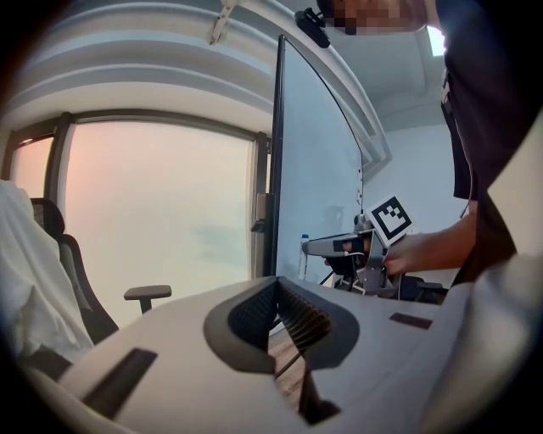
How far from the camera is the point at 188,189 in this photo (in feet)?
2.73

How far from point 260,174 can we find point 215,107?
25.23 inches

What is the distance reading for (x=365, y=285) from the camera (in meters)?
0.17

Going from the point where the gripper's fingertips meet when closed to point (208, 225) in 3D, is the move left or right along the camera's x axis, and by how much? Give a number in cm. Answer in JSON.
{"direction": "left", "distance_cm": 51.5}

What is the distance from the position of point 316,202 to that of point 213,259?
3.112 ft

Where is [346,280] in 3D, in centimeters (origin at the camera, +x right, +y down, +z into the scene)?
(105.3, 94.3, 159.0)

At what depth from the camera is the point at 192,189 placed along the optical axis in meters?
0.85

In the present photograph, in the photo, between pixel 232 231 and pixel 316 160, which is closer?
pixel 316 160

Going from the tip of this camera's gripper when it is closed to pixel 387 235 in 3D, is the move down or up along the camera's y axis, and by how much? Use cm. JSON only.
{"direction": "up", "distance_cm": 2.4}

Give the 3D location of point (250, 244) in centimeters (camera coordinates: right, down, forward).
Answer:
(-21.3, 27.5, 116.3)

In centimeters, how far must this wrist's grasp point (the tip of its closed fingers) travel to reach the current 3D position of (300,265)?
14.9

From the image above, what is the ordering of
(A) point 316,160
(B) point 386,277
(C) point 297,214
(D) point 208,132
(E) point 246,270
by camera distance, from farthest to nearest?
(E) point 246,270
(D) point 208,132
(A) point 316,160
(C) point 297,214
(B) point 386,277

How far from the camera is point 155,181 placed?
68.9 centimetres

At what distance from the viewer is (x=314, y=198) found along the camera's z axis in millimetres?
352

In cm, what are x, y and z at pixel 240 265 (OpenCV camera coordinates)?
(-30.4, 46.7, 111.1)

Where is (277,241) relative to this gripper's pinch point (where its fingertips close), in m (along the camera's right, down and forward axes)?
(0.000, -0.001, 0.142)

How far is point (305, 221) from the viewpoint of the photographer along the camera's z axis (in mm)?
327

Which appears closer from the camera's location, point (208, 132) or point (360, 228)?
point (360, 228)

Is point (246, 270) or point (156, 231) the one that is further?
point (246, 270)

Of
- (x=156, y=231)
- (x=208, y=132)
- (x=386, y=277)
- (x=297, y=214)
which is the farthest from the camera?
(x=208, y=132)

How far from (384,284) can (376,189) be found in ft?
7.36

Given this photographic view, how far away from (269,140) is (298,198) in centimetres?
108.8

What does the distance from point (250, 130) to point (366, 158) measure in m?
1.90

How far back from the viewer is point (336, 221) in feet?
1.72

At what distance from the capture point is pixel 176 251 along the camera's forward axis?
2.593ft

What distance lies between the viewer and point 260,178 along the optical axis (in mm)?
1111

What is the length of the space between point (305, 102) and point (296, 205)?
313 mm
